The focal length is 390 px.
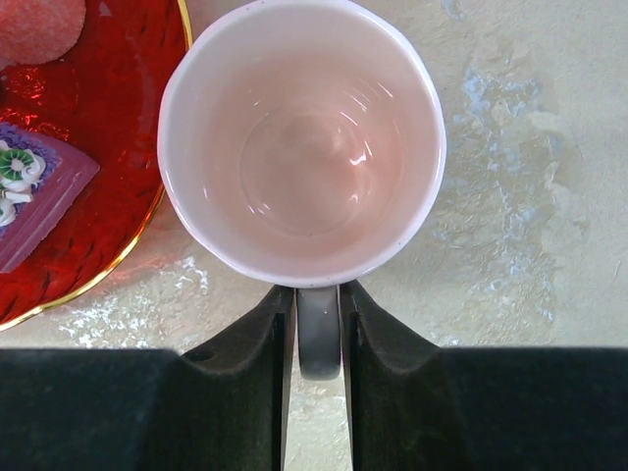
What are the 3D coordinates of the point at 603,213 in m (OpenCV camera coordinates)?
(0.157, -0.015, 0.210)

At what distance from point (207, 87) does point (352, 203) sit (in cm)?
6.4

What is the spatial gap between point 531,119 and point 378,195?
0.12 metres

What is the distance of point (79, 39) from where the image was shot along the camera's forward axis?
0.633ft

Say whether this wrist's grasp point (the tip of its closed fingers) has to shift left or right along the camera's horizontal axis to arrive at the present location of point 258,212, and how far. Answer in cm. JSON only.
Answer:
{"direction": "left", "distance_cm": 2.2}

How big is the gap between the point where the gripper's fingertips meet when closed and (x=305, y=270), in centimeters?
3.1

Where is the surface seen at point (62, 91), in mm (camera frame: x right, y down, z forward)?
(-133, -76, 195)

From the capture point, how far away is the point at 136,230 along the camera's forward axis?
0.551ft

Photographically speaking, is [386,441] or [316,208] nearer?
[386,441]

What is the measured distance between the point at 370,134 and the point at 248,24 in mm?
54

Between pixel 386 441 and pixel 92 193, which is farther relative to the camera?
pixel 92 193

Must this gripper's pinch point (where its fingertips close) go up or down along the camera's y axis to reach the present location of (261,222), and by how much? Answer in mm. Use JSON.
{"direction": "up", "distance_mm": 23}

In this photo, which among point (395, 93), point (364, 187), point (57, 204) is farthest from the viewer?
point (57, 204)

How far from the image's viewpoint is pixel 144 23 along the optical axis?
0.617ft

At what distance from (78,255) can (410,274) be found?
173mm

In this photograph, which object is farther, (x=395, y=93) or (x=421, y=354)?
(x=395, y=93)

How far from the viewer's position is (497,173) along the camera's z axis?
20.7cm

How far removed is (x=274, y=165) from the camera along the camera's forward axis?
0.14m

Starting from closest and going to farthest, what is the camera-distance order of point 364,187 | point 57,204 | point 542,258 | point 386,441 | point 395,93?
point 386,441
point 395,93
point 364,187
point 57,204
point 542,258

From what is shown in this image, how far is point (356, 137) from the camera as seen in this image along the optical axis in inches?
5.66

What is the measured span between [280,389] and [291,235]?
2.20 inches

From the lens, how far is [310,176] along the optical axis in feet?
0.48

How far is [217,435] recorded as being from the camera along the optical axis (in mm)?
57

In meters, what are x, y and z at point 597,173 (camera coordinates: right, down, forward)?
(0.152, -0.037, 0.209)

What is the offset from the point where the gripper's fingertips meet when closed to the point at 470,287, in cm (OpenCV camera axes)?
(8.4, 1.0, 6.2)

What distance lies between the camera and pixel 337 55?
0.393 ft

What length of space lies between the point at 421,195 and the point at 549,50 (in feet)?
0.51
